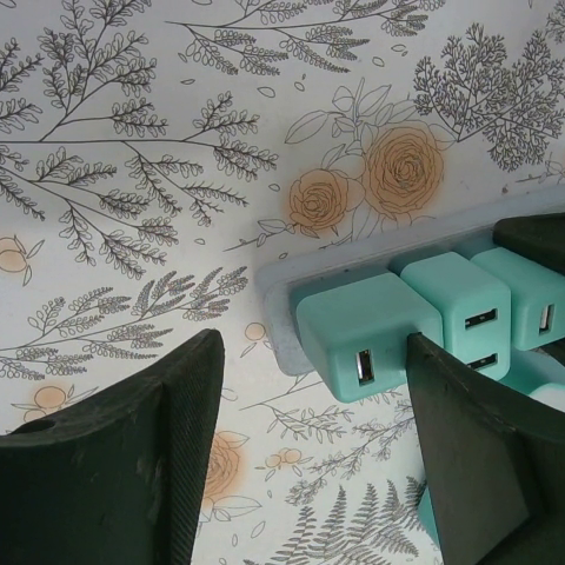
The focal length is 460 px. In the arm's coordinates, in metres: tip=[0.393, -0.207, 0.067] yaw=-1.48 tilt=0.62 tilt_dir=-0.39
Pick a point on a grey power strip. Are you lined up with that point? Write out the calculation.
Grey power strip: at (280, 277)
Where the gripper would land if lowered straight down: (312, 341)
Gap right in the image ≈ 0.004 m
Gap up in the image ≈ 0.003 m
Image right, in the arm's axes = (cos(yaw), sin(yaw)) = (cos(-1.48), sin(-1.48)) = (0.091, -0.996)
Image up, in the arm's axes = (-sin(yaw), cos(yaw)) = (0.996, 0.091)
Move = gap right × image right + gap up × image up = 0.004 × (0.091, -0.996) + 0.003 × (0.996, 0.091) = (0.003, -0.004) m
Target = tip + move = (0.393, -0.207) + (0.003, -0.004) = (0.396, -0.211) m
Distance to move = √(0.003² + (-0.004)²) = 0.005 m
Lined up (within 0.02 m)? 0.005 < 0.02, so yes
